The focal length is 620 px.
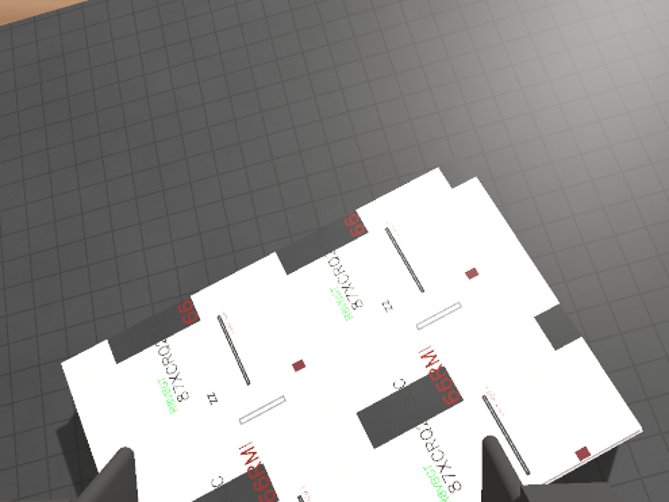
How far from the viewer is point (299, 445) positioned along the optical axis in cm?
21.7

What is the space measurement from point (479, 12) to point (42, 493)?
0.931 ft

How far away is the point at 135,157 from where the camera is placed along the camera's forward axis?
0.298 metres

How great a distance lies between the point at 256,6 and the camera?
0.318 meters

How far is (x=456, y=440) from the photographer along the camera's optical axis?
0.210 metres

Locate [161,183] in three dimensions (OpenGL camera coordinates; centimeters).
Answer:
(-7.9, 3.1, -29.1)

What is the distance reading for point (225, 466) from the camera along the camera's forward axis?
218 mm

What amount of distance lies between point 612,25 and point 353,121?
12.7 cm

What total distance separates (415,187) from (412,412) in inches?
3.40

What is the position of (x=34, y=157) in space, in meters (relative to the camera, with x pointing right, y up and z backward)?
(-0.143, 0.044, -0.306)

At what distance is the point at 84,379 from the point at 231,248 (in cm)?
7.9

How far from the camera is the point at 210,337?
23.5 centimetres

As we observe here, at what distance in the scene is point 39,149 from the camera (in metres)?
0.307

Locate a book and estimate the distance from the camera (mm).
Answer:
[352, 379], 222 mm

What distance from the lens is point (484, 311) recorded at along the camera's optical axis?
0.223 metres
